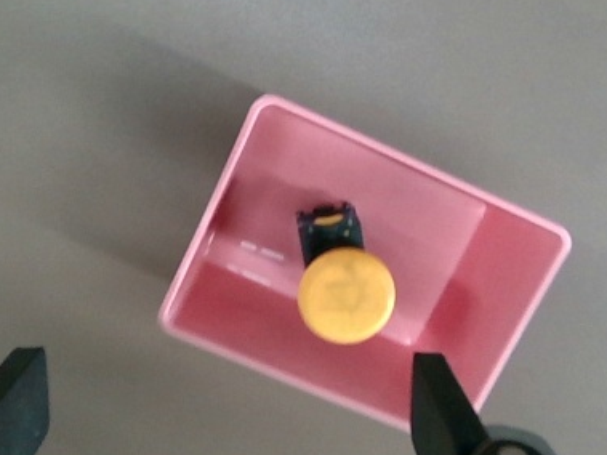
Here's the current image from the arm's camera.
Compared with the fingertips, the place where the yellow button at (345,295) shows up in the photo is higher.
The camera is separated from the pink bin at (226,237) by 32 cm.
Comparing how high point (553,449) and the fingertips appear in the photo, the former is lower.
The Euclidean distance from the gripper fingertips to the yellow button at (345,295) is 9 cm.
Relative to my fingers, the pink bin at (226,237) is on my left.
